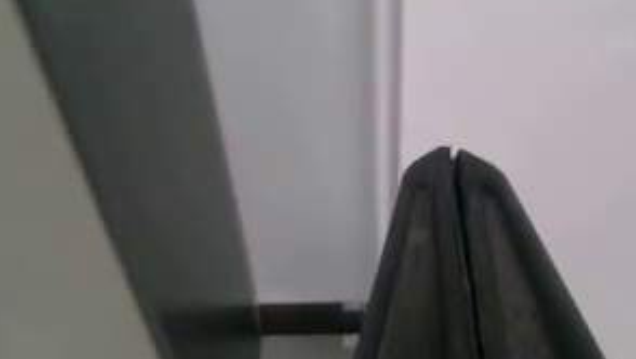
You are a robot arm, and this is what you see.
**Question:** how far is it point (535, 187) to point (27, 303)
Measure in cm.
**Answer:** 37.8 cm

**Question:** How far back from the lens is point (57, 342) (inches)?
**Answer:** 22.7 in

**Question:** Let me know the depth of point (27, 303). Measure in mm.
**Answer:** 545 mm

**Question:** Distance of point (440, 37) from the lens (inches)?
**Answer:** 14.6 in

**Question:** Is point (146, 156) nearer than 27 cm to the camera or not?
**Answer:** nope

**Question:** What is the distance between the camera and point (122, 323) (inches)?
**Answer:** 22.0 in

